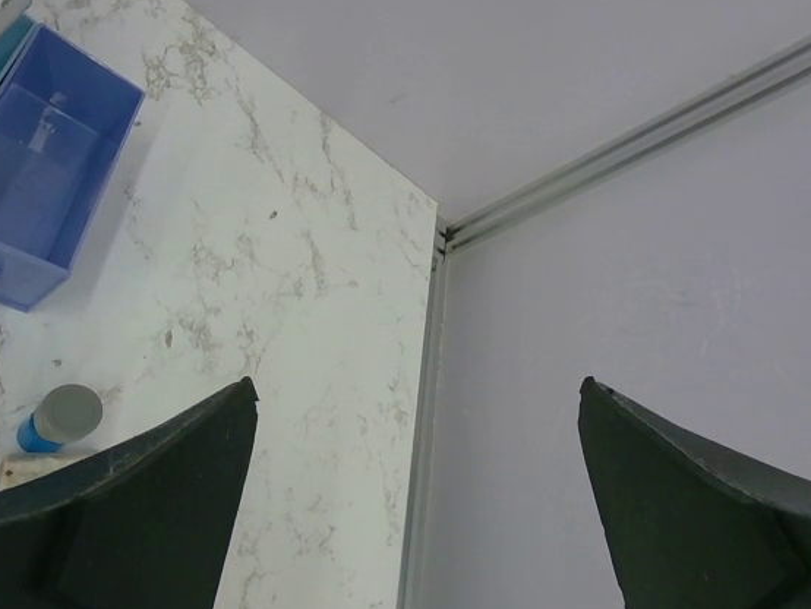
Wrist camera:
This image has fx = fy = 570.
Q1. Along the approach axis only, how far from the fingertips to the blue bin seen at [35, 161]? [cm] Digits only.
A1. 27.5

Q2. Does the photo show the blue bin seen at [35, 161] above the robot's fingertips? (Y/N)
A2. Y

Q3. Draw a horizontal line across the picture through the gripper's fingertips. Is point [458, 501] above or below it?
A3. below

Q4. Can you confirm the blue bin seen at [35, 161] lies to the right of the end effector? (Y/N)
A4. N

